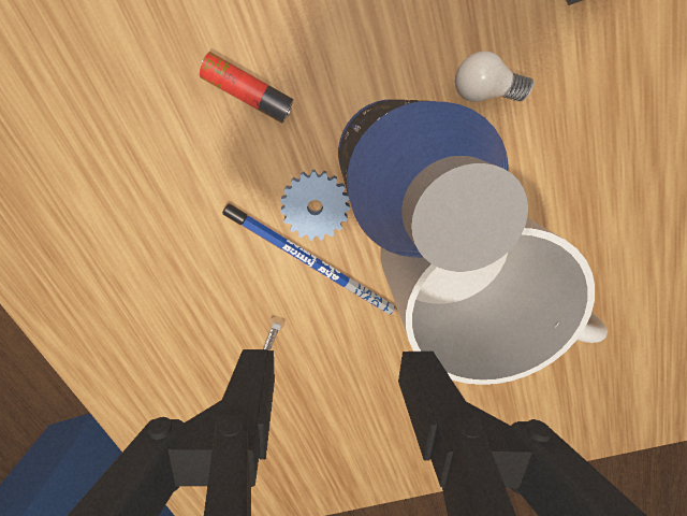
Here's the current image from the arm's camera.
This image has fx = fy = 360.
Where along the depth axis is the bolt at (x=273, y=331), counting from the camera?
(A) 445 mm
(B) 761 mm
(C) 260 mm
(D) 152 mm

C

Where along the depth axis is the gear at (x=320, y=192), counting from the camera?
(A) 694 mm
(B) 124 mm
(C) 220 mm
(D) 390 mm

C

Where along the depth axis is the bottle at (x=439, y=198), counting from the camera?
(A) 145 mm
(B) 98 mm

B

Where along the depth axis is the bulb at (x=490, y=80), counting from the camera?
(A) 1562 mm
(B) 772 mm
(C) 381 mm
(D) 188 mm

D

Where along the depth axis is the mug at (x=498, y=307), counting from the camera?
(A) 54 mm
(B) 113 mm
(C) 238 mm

C

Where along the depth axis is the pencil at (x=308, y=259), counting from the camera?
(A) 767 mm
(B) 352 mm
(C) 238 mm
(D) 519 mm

C

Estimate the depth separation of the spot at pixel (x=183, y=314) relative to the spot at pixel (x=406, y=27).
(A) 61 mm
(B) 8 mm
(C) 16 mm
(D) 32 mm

A

